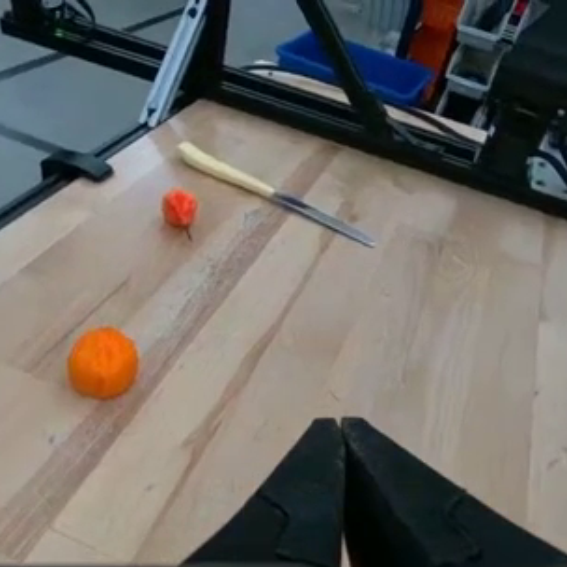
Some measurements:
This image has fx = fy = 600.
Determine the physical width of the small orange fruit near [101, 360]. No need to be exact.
0.04 metres
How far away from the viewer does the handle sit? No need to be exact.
0.58 metres
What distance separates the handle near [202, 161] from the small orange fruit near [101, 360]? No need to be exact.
0.30 metres
